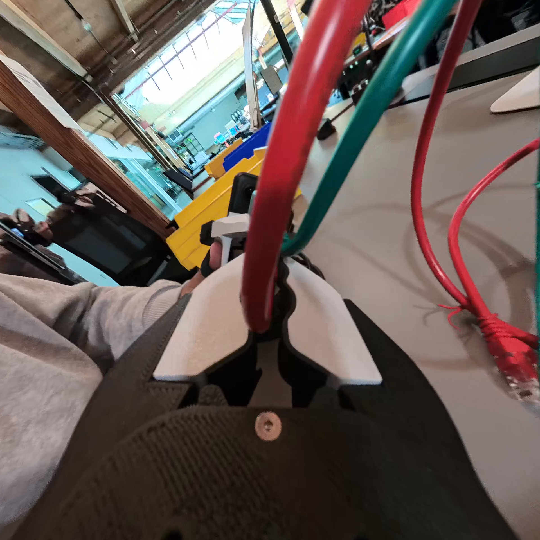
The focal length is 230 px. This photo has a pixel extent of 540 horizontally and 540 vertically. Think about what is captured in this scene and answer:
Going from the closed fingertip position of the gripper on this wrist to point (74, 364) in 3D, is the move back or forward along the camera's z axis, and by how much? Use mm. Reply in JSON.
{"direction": "forward", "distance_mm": 140}

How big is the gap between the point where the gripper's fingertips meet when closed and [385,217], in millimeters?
195

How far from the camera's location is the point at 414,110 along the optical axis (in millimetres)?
438

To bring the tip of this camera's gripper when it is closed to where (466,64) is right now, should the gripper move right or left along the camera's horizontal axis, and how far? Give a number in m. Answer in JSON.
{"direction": "right", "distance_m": 0.389}

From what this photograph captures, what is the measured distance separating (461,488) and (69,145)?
7.056ft

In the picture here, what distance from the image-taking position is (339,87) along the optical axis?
9.151ft

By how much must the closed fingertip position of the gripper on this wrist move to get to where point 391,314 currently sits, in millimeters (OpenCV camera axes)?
(98, 43, 38)

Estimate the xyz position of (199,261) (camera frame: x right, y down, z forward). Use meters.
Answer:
(-0.143, -0.018, 0.462)

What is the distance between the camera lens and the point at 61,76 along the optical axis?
4362mm

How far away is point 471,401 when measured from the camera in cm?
12.3

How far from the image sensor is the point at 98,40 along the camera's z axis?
426.5cm

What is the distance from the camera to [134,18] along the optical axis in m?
4.49

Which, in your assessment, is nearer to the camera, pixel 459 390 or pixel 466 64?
pixel 459 390

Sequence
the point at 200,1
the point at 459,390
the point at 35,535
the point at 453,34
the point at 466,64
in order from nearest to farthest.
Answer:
the point at 35,535, the point at 453,34, the point at 459,390, the point at 466,64, the point at 200,1

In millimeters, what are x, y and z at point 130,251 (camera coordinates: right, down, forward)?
(-877, -119, 1420)

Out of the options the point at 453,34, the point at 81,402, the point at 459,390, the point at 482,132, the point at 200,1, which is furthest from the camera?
the point at 200,1

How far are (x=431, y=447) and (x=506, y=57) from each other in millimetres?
613

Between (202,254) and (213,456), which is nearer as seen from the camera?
(213,456)

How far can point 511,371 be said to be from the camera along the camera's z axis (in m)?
0.11

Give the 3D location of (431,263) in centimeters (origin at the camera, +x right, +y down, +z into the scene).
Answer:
(11.4, -0.4, 16.0)

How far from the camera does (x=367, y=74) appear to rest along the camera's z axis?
2.03m

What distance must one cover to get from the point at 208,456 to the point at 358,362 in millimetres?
47

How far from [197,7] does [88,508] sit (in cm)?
729.2

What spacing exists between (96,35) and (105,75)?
2.070 ft

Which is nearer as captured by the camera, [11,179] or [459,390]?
[459,390]

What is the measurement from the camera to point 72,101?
4700mm

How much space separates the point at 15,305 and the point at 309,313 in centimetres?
36.5
